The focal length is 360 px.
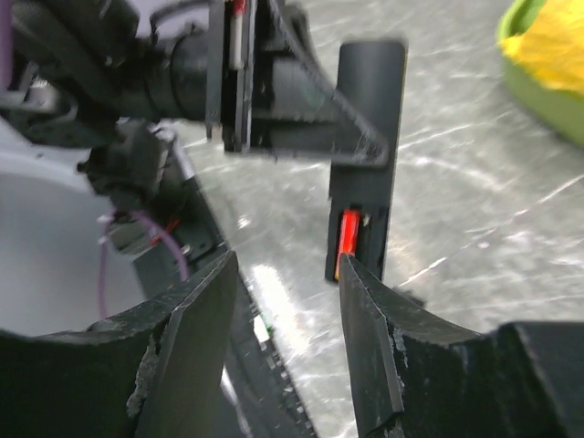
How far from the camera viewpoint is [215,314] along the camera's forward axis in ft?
0.37

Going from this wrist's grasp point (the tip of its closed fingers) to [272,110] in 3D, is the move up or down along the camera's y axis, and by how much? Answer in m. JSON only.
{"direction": "up", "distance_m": 0.081}

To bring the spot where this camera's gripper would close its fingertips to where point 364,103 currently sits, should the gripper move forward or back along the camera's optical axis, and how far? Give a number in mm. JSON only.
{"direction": "forward", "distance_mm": 56}

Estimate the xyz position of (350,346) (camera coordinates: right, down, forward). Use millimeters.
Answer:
(16, 40, 112)

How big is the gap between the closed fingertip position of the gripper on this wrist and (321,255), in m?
0.28

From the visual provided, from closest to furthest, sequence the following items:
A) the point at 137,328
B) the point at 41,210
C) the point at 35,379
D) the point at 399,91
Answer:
1. the point at 35,379
2. the point at 137,328
3. the point at 399,91
4. the point at 41,210

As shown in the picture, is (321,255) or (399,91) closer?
(399,91)

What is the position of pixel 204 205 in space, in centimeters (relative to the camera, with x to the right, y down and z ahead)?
(-12.7, -1.5, 48.6)

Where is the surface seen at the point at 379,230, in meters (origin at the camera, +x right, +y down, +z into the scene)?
(0.049, 0.008, 0.217)

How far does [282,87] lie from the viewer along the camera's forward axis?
0.21 m

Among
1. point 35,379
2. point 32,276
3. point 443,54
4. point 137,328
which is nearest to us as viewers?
point 35,379

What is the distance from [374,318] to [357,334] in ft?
0.06

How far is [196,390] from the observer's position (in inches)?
3.66

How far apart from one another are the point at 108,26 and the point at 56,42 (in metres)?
0.03

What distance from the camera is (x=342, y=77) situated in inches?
8.27

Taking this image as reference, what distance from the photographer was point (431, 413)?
0.174 feet

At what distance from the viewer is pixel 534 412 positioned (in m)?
0.03

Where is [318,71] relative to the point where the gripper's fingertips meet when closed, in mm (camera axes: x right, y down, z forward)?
(17, -101, 55)

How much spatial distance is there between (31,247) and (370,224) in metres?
0.55

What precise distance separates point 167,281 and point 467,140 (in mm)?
414

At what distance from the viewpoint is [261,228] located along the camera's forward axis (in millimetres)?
460

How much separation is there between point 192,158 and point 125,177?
16.8 cm

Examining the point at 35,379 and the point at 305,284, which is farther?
the point at 305,284

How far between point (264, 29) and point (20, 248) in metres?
0.55

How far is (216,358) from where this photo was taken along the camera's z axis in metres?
0.11

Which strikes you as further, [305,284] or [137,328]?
[305,284]

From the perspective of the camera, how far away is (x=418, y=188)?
1.402ft
